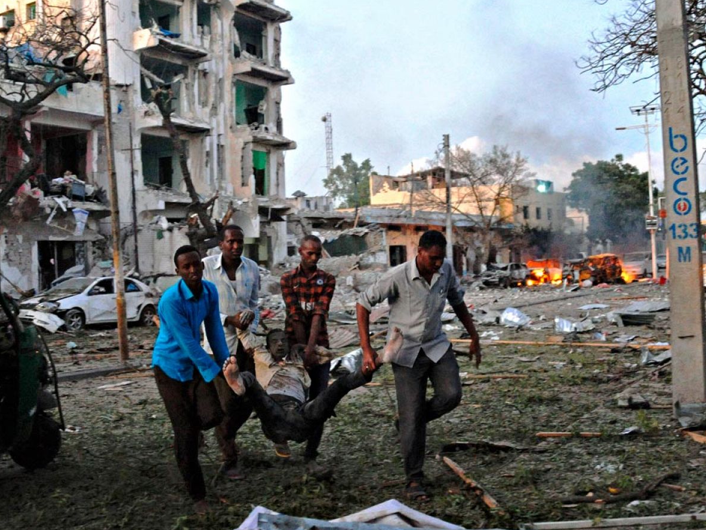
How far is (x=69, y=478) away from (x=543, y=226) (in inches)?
2453

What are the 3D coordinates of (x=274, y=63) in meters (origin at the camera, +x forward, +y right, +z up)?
(39.34, -4.00, 10.32)

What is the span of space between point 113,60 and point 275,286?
1126cm

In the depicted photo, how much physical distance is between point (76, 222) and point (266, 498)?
79.9 feet

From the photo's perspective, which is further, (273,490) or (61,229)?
(61,229)

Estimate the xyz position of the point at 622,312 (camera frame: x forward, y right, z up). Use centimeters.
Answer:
(1775, 610, -108)

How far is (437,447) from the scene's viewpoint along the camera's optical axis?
654 centimetres

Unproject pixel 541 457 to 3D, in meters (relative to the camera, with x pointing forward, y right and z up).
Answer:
(6.01, 1.45, -1.48)

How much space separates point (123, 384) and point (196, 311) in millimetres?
7169

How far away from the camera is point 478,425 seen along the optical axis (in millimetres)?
7494

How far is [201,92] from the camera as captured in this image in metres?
34.7

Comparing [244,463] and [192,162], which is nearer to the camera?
[244,463]

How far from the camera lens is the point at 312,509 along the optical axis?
16.0ft

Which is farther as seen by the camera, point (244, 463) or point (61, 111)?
point (61, 111)

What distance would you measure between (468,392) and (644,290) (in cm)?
2332

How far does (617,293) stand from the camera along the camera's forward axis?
29039mm

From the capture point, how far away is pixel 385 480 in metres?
5.56

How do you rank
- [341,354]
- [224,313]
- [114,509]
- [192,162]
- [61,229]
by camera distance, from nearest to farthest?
[114,509] < [224,313] < [341,354] < [61,229] < [192,162]

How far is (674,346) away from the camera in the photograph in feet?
23.6

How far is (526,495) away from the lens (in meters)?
5.07

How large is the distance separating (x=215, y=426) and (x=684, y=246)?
461 centimetres

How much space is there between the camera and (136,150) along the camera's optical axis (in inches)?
1218

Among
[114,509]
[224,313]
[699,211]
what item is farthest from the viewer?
[699,211]
